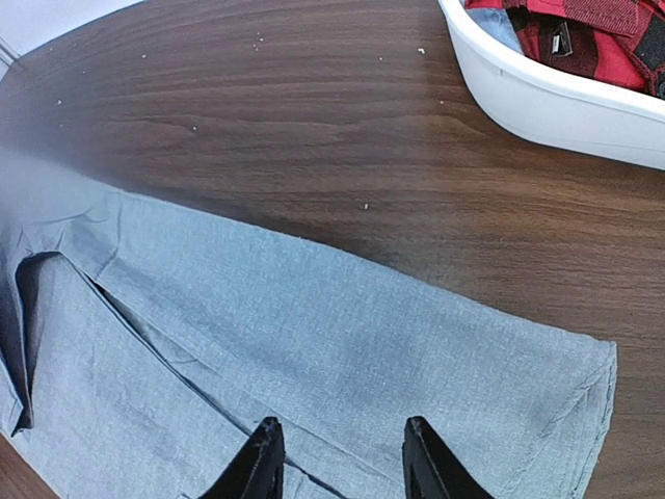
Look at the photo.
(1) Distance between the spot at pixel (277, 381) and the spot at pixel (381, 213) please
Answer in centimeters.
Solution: 10.7
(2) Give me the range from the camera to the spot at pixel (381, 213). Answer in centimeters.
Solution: 19.8
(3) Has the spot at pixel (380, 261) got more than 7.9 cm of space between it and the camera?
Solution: Yes
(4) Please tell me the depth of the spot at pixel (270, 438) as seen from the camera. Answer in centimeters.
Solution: 7.9
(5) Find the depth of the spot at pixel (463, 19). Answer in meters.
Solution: 0.135
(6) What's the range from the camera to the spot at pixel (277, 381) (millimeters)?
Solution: 172
